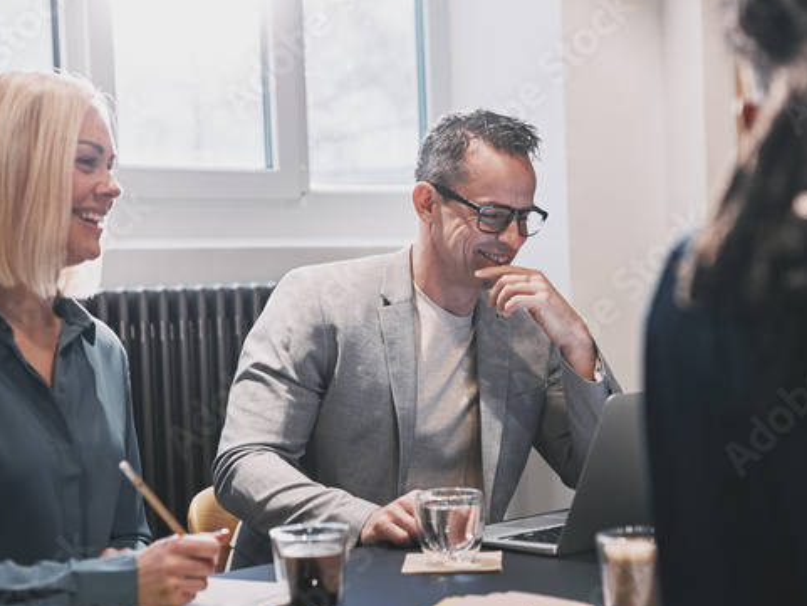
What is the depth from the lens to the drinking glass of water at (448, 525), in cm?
172.1
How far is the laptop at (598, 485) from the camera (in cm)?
174.2
